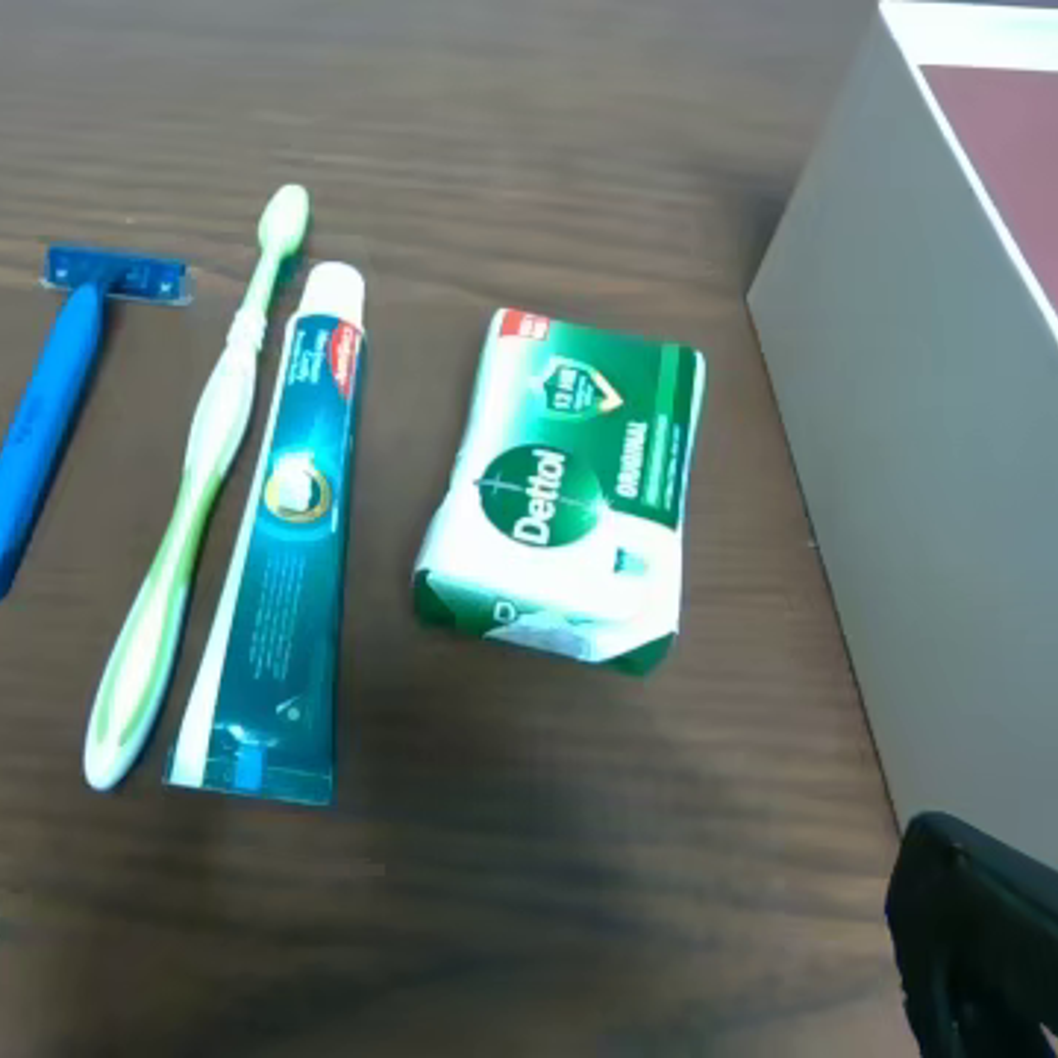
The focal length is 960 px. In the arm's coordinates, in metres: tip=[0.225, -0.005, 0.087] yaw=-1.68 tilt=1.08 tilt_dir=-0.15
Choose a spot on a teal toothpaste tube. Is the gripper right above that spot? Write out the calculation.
Teal toothpaste tube: at (254, 747)
Going straight down, the gripper lands at: (370, 1025)
Gap right in the picture ≈ -0.026 m
Gap up in the picture ≈ 0.050 m
Picture right, in the arm's axes = (cos(yaw), sin(yaw)) = (cos(-1.68), sin(-1.68)) = (-0.109, -0.994)
Picture up, in the arm's axes = (-sin(yaw), cos(yaw)) = (0.994, -0.109)
Move = gap right · picture right + gap up · picture up = -0.026 · (-0.109, -0.994) + 0.050 · (0.994, -0.109) = (0.053, 0.020) m
New position = tip + move = (0.225, -0.005) + (0.053, 0.020) = (0.278, 0.015) m
Distance to move = √(0.053² + 0.020²) = 0.057 m
Lined up (within 0.02 m)? 0.057 ≥ 0.02, so no
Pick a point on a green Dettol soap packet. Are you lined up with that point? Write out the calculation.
Green Dettol soap packet: at (548, 568)
Going straight down, the gripper lands at: (370, 1025)
Gap right in the picture ≈ 0.034 m
Gap up in the picture ≈ 0.083 m
Picture right, in the arm's axes = (cos(yaw), sin(yaw)) = (cos(-1.68), sin(-1.68)) = (-0.109, -0.994)
Picture up, in the arm's axes = (-sin(yaw), cos(yaw)) = (0.994, -0.109)
Move = gap right · picture right + gap up · picture up = 0.034 · (-0.109, -0.994) + 0.083 · (0.994, -0.109) = (0.079, -0.043) m
New position = tip + move = (0.225, -0.005) + (0.079, -0.043) = (0.304, -0.048) m
Distance to move = √(0.079² + (-0.043)²) = 0.090 m
Lined up (within 0.02 m)? 0.090 ≥ 0.02, so no
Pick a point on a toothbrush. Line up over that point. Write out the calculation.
Toothbrush: at (130, 692)
Going straight down, the gripper lands at: (370, 1025)
Gap right in the picture ≈ -0.053 m
Gap up in the picture ≈ 0.062 m
Picture right, in the arm's axes = (cos(yaw), sin(yaw)) = (cos(-1.68), sin(-1.68)) = (-0.109, -0.994)
Picture up, in the arm's axes = (-sin(yaw), cos(yaw)) = (0.994, -0.109)
Move = gap right · picture right + gap up · picture up = -0.053 · (-0.109, -0.994) + 0.062 · (0.994, -0.109) = (0.067, 0.046) m
New position = tip + move = (0.225, -0.005) + (0.067, 0.046) = (0.292, 0.041) m
Distance to move = √(0.067² + 0.046²) = 0.081 m
Lined up before moving (within 0.02 m)? 0.081 ≥ 0.02, so no
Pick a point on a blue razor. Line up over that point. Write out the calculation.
Blue razor: at (98, 274)
Going straight down, the gripper lands at: (370, 1025)
Gap right in the picture ≈ -0.084 m
Gap up in the picture ≈ 0.191 m
Picture right, in the arm's axes = (cos(yaw), sin(yaw)) = (cos(-1.68), sin(-1.68)) = (-0.109, -0.994)
Picture up, in the arm's axes = (-sin(yaw), cos(yaw)) = (0.994, -0.109)
Move = gap right · picture right + gap up · picture up = -0.084 · (-0.109, -0.994) + 0.191 · (0.994, -0.109) = (0.199, 0.063) m
New position = tip + move = (0.225, -0.005) + (0.199, 0.063) = (0.424, 0.058) m
Distance to move = √(0.199² + 0.063²) = 0.209 m
Lined up before moving (within 0.02 m)? 0.209 ≥ 0.02, so no
